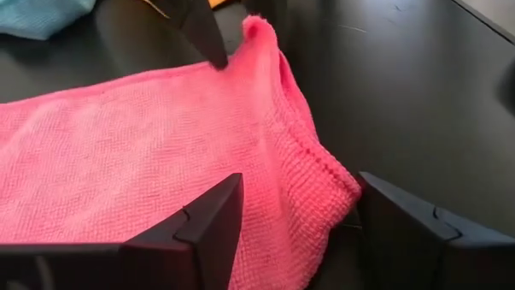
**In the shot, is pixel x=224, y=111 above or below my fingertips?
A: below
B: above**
B: above

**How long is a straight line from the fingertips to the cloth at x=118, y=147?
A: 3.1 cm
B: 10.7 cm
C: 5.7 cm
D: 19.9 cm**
B: 10.7 cm

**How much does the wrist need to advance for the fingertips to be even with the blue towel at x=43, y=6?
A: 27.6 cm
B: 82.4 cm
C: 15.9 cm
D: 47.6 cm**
C: 15.9 cm

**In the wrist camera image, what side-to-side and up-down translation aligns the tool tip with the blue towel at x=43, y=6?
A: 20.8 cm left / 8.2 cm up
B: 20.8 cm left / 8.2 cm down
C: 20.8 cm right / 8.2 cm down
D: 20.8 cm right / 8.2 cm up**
A: 20.8 cm left / 8.2 cm up

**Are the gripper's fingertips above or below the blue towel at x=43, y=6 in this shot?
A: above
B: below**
B: below

